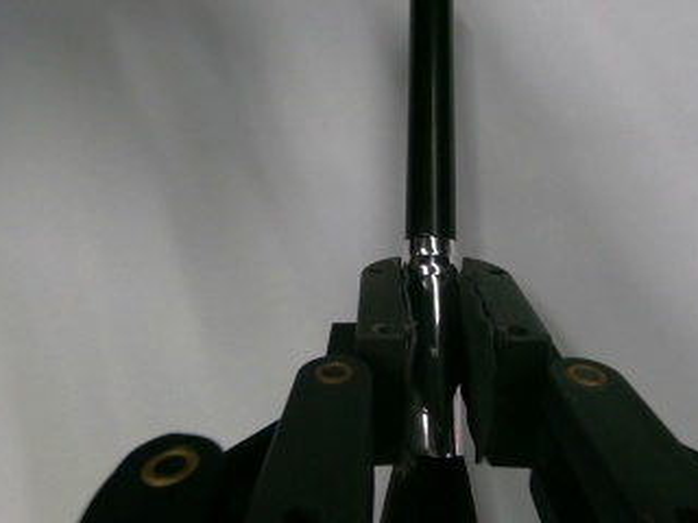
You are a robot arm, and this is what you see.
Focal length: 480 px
What's the camera's distance to the point at (x=3, y=253)? (in inches) Round it. Write numbers in words.
Answer: Six inches.
For the black handle located at (x=430, y=120) and the point at (x=404, y=388), whose distance to the camera is larger?
Answer: The black handle located at (x=430, y=120).
Find out if the point at (x=389, y=219) is farther than 8 inches from the camera
(Y/N)
Answer: N.
depth check: the point at (x=627, y=205) beyond the point at (x=160, y=51)? (Y/N)
Answer: N.
